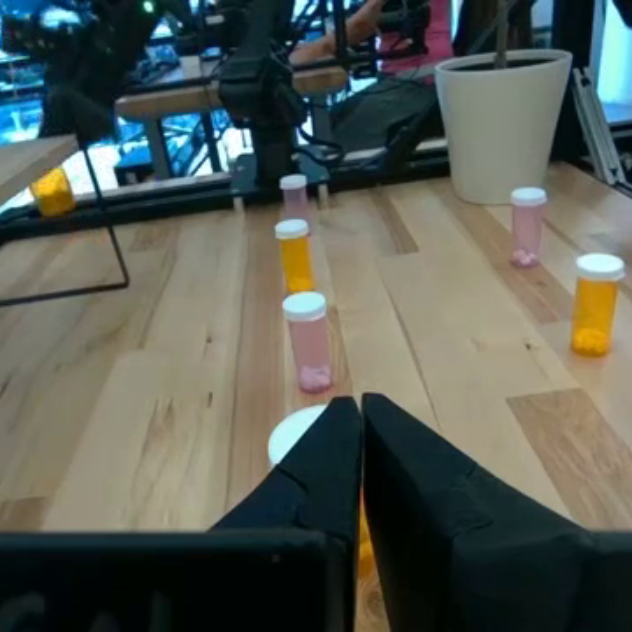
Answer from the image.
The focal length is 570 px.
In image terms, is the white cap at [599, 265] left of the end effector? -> no
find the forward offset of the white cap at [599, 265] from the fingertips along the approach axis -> About 0.233 m along the axis.
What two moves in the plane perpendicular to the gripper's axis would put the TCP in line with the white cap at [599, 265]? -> Move 0.166 m right and 0.029 m down.
